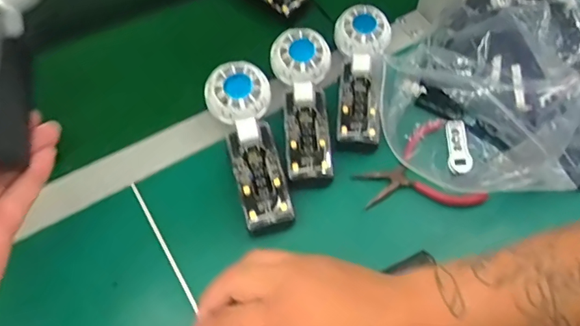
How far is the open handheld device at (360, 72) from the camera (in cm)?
49.4
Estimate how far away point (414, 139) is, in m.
0.45
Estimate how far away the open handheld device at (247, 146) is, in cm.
43.8
